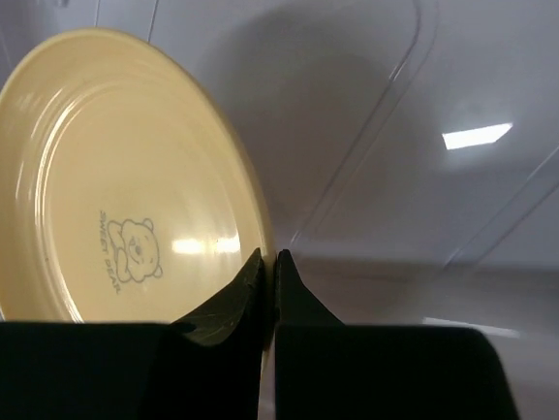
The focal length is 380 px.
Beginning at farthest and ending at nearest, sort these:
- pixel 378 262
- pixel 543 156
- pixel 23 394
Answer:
1. pixel 378 262
2. pixel 543 156
3. pixel 23 394

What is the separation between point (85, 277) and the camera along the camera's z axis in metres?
0.222

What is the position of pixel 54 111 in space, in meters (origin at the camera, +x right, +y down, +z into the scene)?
(-0.119, -0.053, 0.203)

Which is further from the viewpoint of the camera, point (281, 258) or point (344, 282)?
point (344, 282)

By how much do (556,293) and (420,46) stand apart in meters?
0.124

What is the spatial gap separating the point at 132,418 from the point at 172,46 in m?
0.293

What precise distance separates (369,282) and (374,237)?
29 mm

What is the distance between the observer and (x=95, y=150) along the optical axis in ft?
0.653

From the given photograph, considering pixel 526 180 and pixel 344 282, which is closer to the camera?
pixel 526 180

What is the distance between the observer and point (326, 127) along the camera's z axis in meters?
0.213

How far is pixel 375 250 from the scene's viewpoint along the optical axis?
0.696 feet

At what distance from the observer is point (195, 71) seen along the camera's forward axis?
27.0 centimetres

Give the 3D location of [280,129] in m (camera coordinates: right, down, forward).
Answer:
(0.001, -0.049, 0.234)

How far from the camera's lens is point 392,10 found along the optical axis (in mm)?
172

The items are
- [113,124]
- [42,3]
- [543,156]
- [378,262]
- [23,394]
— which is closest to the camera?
[23,394]

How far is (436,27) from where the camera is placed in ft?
0.537

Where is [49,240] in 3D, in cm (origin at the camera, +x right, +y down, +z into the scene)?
(-14.1, 1.8, 23.4)

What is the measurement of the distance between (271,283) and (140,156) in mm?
108

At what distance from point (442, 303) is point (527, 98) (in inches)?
4.12

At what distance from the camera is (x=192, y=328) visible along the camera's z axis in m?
0.072

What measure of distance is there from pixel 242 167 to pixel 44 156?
15.7 centimetres

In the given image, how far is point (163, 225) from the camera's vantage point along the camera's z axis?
186mm
